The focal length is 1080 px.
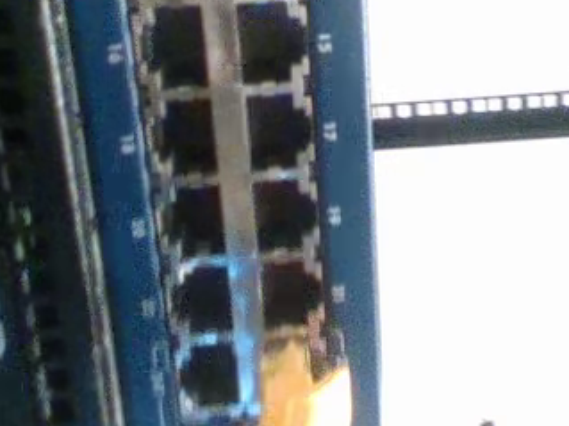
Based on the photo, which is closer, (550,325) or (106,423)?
(106,423)

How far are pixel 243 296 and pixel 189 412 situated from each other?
2.4cm

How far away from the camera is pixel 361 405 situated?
18.7 cm

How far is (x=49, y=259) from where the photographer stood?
0.545 feet

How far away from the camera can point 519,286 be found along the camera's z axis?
2798 mm

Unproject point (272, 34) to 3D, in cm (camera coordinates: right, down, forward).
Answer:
(-0.2, -2.7, 16.6)

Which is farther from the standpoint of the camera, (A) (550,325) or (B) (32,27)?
(A) (550,325)

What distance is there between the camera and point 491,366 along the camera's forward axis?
290.2cm

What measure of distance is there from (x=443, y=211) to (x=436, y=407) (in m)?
0.584

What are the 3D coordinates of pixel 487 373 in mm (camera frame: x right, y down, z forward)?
(551, 436, 2912)

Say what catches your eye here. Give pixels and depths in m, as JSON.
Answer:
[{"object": "blue network switch", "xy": [327, 32], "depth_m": 0.165}]

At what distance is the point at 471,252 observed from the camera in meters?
2.742

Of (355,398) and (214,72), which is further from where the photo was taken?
(355,398)

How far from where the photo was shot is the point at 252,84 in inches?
6.61

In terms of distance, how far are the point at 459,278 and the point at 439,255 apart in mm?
87

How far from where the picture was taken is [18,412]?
0.175 m

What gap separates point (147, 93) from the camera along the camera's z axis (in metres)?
0.168

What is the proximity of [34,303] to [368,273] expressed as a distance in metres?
0.053
